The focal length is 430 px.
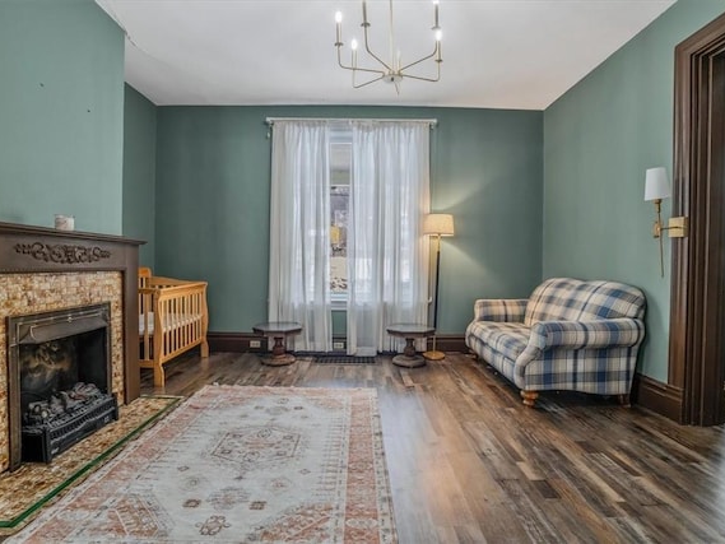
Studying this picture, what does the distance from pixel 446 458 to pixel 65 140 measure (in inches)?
118

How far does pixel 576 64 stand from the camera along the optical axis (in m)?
3.84

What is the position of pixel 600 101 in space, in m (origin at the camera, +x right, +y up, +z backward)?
(2.11, 1.51, -3.82)

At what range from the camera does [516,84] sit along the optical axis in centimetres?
428

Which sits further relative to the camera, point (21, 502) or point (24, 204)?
point (24, 204)

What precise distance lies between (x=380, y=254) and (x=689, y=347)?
2.88 m

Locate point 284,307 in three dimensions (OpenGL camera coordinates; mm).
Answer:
(-874, -401, -4846)

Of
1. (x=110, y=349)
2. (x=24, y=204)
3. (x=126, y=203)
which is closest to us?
(x=24, y=204)

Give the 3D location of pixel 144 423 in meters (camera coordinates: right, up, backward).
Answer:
(-1.37, -0.95, -2.71)

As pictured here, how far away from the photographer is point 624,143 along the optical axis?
3.47 metres

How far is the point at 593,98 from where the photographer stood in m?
3.94

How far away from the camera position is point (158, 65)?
3.93 m

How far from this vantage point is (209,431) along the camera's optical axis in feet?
8.58

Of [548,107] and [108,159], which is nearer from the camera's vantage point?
[108,159]

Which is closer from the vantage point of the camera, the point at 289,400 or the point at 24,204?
the point at 24,204

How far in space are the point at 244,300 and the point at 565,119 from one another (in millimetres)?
3992

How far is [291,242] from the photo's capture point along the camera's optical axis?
484cm

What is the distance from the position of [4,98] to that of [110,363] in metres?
1.65

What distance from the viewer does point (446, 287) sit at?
496 centimetres

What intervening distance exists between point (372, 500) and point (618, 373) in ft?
7.32

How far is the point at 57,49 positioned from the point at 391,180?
10.3 feet

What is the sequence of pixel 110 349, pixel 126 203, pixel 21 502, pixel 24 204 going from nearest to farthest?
pixel 21 502 < pixel 24 204 < pixel 110 349 < pixel 126 203

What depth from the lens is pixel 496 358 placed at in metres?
3.61
